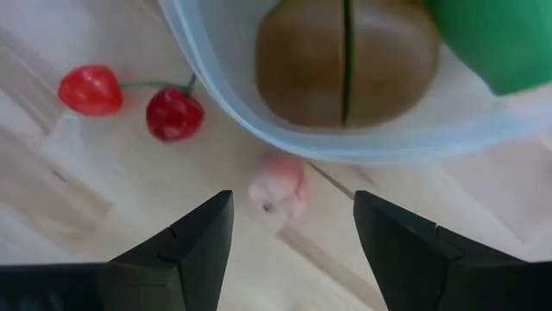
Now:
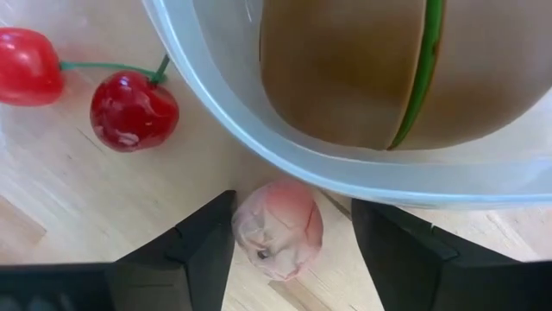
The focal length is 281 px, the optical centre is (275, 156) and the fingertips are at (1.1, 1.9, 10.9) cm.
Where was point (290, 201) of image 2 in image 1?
[284, 171]
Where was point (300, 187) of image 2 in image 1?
[292, 160]
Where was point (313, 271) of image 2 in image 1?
[303, 217]
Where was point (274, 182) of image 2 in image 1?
[273, 159]
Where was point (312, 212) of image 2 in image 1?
[301, 178]
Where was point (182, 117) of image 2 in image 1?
[207, 117]
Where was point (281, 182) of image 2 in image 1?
[278, 158]
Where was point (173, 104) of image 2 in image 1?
[200, 108]
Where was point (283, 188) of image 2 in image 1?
[279, 162]
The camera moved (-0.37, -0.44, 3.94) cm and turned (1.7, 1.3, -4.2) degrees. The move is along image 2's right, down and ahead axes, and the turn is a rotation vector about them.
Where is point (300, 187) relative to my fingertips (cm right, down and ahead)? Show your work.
Match in image 1: (292, 160)
Lens distortion: small
Corrected for the turn = (292, 160) rotated by (-1.7, -1.3, 4.2) degrees = (285, 169)
Parallax in y = 169 − 187 = -18 px
Pixels from centre = 169 − 156 = 13 px
Depth = (focal length × move down − pixels from centre × move ahead) ÷ parallax = (281 × (-0.44) − 13 × 3.94) ÷ (-18) = (-123.64 − 51.22) ÷ (-18) = -174.86 ÷ (-18) = 9.7 cm
Right of the camera = (x − centre x) × depth ÷ focal length = (300 − 275) × 9.7 ÷ 281 = 0.9 cm
Down from the camera = (y − centre y) × depth ÷ focal length = (187 − 156) × 9.7 ÷ 281 = 1.1 cm
Offset = (right, down, depth) − fingertips = (0.9, 1.1, 9.7) − (1.1, 1.9, 10.9) = (-0.2, -0.8, -1.2) cm
Is that point where the fingertips would close? maybe
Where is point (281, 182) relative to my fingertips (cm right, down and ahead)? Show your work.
Match in image 1: (278, 158)
Lens distortion: small
Corrected for the turn = (278, 158) rotated by (-1.7, -1.3, 4.2) degrees = (271, 166)
Parallax in y = 166 − 182 = -16 px
Pixels from centre = 166 − 156 = 10 px
Depth = (focal length × move down − pixels from centre × move ahead) ÷ parallax = (281 × (-0.44) − 10 × 3.94) ÷ (-16) = (-123.64 − 39.4) ÷ (-16) = -163.04 ÷ (-16) = 10.2 cm
Right of the camera = (x − centre x) × depth ÷ focal length = (281 − 275) × 10.2 ÷ 281 = 0.2 cm
Down from the camera = (y − centre y) × depth ÷ focal length = (182 − 156) × 10.2 ÷ 281 = 0.9 cm
Offset = (right, down, depth) − fingertips = (0.2, 0.9, 10.2) − (1.1, 1.9, 10.9) = (-0.9, -1.0, -0.7) cm
Is that point where the fingertips would close? maybe
